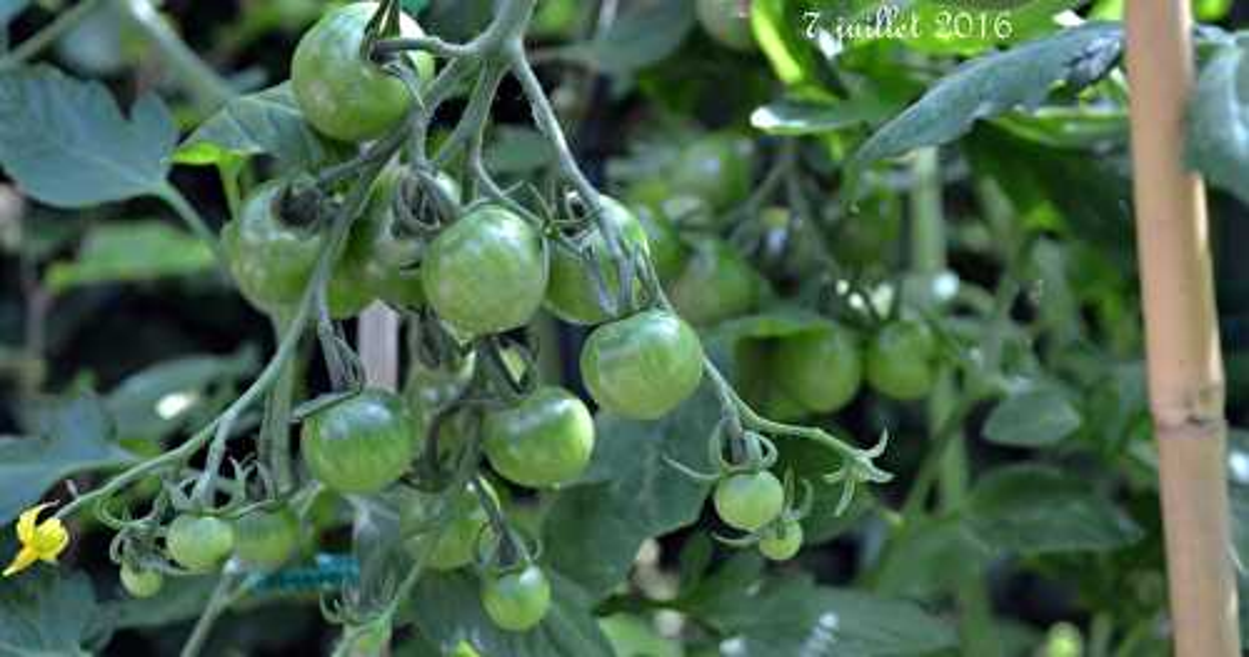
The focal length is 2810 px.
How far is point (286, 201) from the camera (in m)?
0.56
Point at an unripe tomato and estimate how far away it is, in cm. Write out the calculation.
Location: (283, 258)
Edge pixels: (231, 221), (355, 313)
Size in the image = sqrt((355 - 231)^2 + (313 - 221)^2) = 154 px
Physical size ≈ 3.1 cm
Depth = focal length * physical size / size in the image = 2810 * 3.1 / 154 = 56.6 cm
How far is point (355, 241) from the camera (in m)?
0.56
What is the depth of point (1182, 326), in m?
0.53
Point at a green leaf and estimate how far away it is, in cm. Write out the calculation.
Location: (995, 88)
Edge pixels: (850, 166), (1120, 31)
Size in the image = sqrt((1120 - 850)^2 + (166 - 31)^2) = 302 px
Physical size ≈ 6.3 cm
Depth = focal length * physical size / size in the image = 2810 * 6.3 / 302 = 58.6 cm
